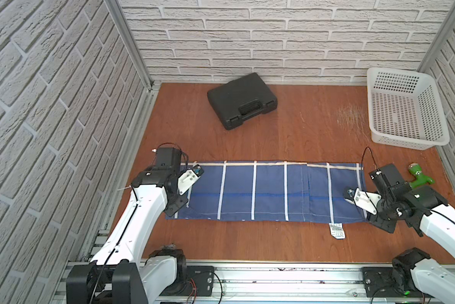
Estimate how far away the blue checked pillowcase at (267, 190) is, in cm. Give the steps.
Actual span ≈ 19.2 cm
Edge pixels: (267, 161), (267, 220)
Apparent span = 220 − 161 = 59 px
Focal length ≈ 280 px
Distance = focal length × actual span ÷ apparent span = 280 × 19.2 ÷ 59 = 91.1 cm
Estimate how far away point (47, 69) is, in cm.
68.7
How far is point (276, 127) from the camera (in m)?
1.095
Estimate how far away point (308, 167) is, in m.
0.931
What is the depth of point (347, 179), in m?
0.929
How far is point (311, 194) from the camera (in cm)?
90.4
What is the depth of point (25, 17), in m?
0.622
